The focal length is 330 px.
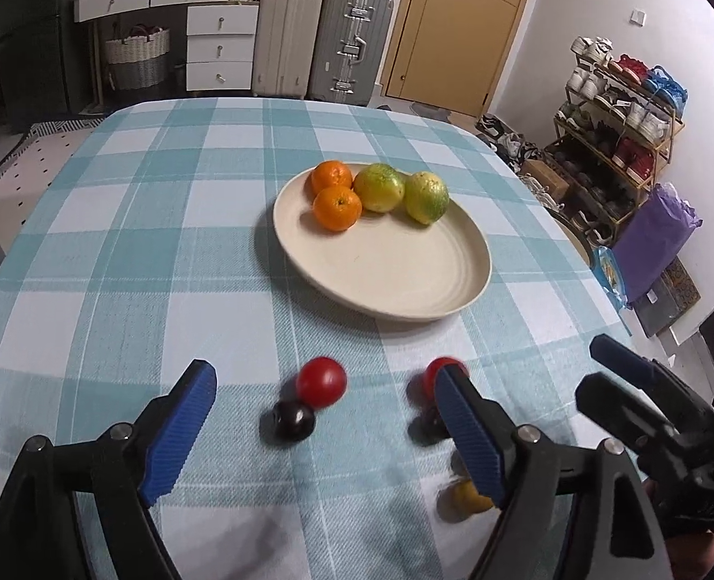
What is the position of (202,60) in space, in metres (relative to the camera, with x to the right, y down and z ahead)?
(-0.834, -1.277, 1.349)

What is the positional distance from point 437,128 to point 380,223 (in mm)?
405

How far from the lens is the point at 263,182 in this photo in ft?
1.175

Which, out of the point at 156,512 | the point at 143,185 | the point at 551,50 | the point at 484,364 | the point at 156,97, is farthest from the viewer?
the point at 551,50

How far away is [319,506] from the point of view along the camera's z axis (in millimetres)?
170

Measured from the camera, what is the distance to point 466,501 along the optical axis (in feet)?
0.583

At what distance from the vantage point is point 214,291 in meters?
0.250

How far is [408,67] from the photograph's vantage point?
6.878ft

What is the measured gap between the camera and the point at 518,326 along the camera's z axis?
30.8 cm

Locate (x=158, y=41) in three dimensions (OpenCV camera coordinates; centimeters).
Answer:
(-106.4, -137.6, 117.0)

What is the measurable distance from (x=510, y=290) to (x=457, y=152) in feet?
1.082

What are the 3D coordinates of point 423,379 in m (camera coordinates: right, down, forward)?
(0.050, 0.067, 0.237)

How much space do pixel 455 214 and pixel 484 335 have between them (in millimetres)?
149

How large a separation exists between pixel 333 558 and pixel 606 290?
1.063 metres

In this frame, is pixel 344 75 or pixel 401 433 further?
pixel 344 75

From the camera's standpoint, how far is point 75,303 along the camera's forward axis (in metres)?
0.200

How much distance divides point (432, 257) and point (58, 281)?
36.9 cm

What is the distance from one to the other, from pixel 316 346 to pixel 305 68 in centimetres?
181.0

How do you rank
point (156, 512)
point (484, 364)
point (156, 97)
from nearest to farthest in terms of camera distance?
1. point (156, 512)
2. point (484, 364)
3. point (156, 97)

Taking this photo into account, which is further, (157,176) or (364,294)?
(157,176)

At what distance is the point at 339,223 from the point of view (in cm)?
30.4

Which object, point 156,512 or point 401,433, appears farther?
point 401,433

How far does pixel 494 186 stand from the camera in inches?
19.79
